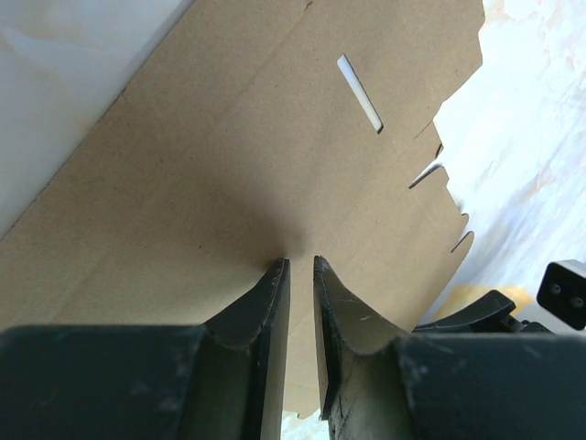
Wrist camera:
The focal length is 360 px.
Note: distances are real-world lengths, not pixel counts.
distance the spot at pixel (433,263) and the spot at pixel (251,76)
Reply in plain English.
roughly 7.6 inches
I need the actual distance from the spot at pixel (304,420) to the spot at pixel (44,65), not the on-screen one. Reply in plain English.
That's roughly 10.3 inches.
I'm trying to figure out if the spot at pixel (44,65) or the spot at pixel (330,33) is closer to the camera. Which? Reply in plain English.
Looks like the spot at pixel (44,65).
For this image, determine the depth of the spot at pixel (433,263). Reply in plain English.
The spot at pixel (433,263) sits about 9.7 inches away.
What's the straight distance from the spot at pixel (330,33) over to the spot at pixel (571,395)? Reply in plain English.
About 4.3 inches apart.
Which of the spot at pixel (304,420) and the spot at pixel (251,76) is at the greater distance from the camera? Reply in plain English.
The spot at pixel (304,420) is the farther one.
Pick the farther one: the spot at pixel (571,395) or the spot at pixel (378,252). Reply in plain English.
That's the spot at pixel (378,252).
